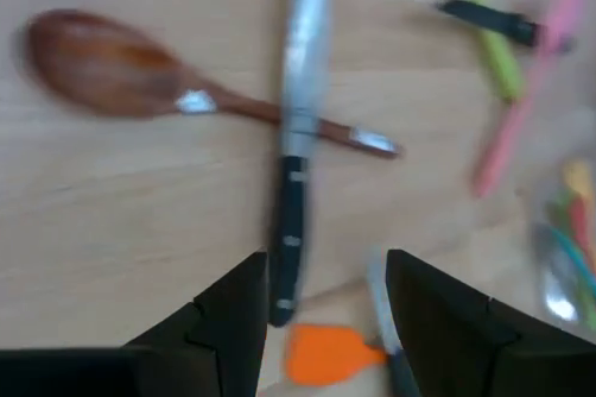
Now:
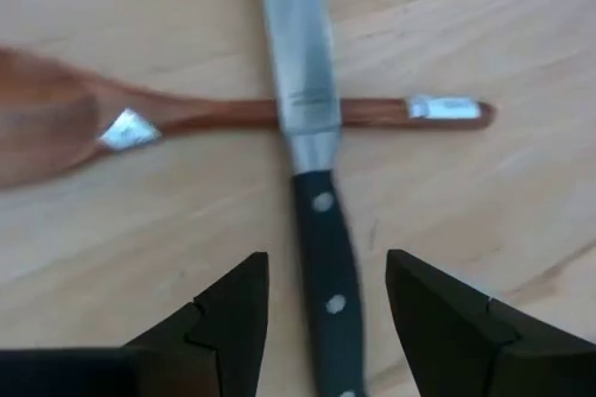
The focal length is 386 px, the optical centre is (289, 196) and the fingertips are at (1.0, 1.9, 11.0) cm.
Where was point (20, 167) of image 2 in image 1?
[121, 106]
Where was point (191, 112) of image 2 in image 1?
[234, 101]
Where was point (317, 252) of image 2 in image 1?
[288, 205]
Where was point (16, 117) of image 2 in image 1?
[129, 73]
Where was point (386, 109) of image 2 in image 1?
[342, 132]
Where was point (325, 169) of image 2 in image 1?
[302, 157]
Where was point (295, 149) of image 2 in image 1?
[286, 140]
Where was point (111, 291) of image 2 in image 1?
[152, 203]
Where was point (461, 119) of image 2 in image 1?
[381, 149]
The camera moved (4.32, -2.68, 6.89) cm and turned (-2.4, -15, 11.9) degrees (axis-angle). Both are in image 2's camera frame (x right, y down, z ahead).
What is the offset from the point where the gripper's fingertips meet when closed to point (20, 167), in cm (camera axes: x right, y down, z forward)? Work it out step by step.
Same point in image 1: (121, 106)
Lens distortion: small
Without the rotation = (121, 106) rotated by (2.4, 15, -11.9) degrees = (215, 121)
Parallax in x = 215 - 20 = 195 px
Pixels from centre = 215 - 289 = -74 px
Depth = (focal length * move right - pixels from centre * move ahead) / parallax = (386 * 4.32 - (-74) * 6.89) / 195 = (1667.52 - (-509.86)) / 195 = 2177.38 / 195 = 11.2 cm
Right of the camera = (x - centre x) * depth / focal length = (20 - 289) * 11.2 / 386 = -7.8 cm
Down from the camera = (y - centre y) * depth / focal length = (167 - 196) * 11.2 / 386 = -0.8 cm
Offset = (right, down, depth) - fingertips = (-7.8, -0.8, 11.2) - (1.0, 1.9, 11.0) = (-8.8, -2.7, 0.2) cm
Is that point where the fingertips would close? no
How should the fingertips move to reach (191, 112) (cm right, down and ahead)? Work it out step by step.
Same point in image 1: (234, 101)
Lens distortion: small
Without the rotation = (234, 101) rotated by (2.4, 15, -11.9) degrees = (315, 88)
Parallax in x = 315 - 191 = 124 px
Pixels from centre = 315 - 289 = 26 px
Depth = (focal length * move right - pixels from centre * move ahead) / parallax = (386 * 4.32 - 26 * 6.89) / 124 = (1667.52 - 179.14) / 124 = 1488.38 / 124 = 12.0 cm
Right of the camera = (x - centre x) * depth / focal length = (191 - 289) * 12.0 / 386 = -3.0 cm
Down from the camera = (y - centre y) * depth / focal length = (112 - 196) * 12.0 / 386 = -2.6 cm
Offset = (right, down, depth) - fingertips = (-3.0, -2.6, 12.0) - (1.0, 1.9, 11.0) = (-4.0, -4.5, 1.0) cm
Is that point where the fingertips would close? no
